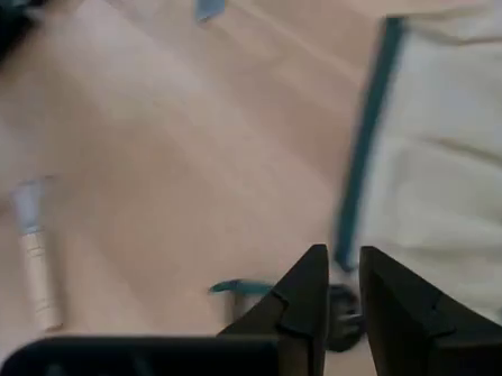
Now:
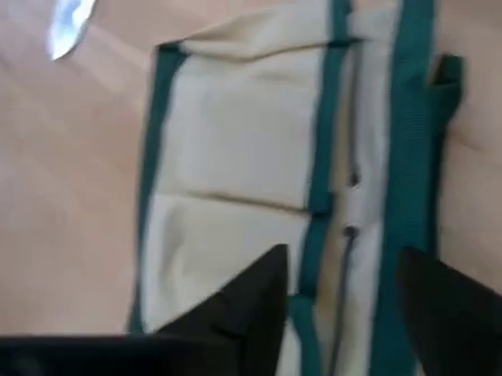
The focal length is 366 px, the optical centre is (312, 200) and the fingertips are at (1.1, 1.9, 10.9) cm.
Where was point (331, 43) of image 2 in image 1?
out of view
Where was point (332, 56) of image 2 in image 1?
out of view
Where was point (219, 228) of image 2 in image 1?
[435, 170]
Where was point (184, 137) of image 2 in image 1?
[408, 92]
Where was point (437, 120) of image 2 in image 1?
out of view
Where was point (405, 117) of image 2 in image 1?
out of view
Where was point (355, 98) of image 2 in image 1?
out of view
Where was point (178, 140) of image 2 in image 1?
[401, 94]
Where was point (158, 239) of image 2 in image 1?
[386, 172]
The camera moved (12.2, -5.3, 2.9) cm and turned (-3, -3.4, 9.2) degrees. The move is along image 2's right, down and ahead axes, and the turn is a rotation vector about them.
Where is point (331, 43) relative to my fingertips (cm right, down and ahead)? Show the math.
In image 1: out of view, so can't triangulate
Depth ≈ 17.7 cm
Right of the camera = (x - centre x) * depth / focal length = (331 - 312) * 17.7 / 366 = 0.9 cm
Down from the camera = (y - centre y) * depth / focal length = (43 - 200) * 17.7 / 366 = -7.6 cm
From the fingertips = (right, down, depth) - fingertips = (0.9, -7.6, 17.7) - (1.1, 1.9, 10.9) = (-0.2, -9.5, 6.8) cm
Between the fingers? no
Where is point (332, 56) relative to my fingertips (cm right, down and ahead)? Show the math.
In image 1: out of view, so can't triangulate
Depth ≈ 17.4 cm
Right of the camera = (x - centre x) * depth / focal length = (332 - 312) * 17.4 / 366 = 1.0 cm
Down from the camera = (y - centre y) * depth / focal length = (56 - 200) * 17.4 / 366 = -6.8 cm
From the fingertips = (right, down, depth) - fingertips = (1.0, -6.8, 17.4) - (1.1, 1.9, 10.9) = (-0.1, -8.7, 6.5) cm
Between the fingers? no
